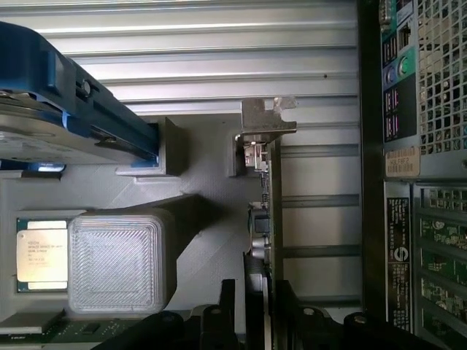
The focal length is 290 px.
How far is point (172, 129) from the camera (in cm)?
19.8
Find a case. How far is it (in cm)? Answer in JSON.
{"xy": [370, 219], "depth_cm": 20.6}
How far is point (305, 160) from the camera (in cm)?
22.7
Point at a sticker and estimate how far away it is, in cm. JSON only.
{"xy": [401, 162], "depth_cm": 18.3}
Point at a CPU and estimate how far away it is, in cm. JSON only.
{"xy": [41, 253], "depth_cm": 20.4}
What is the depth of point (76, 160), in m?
0.192
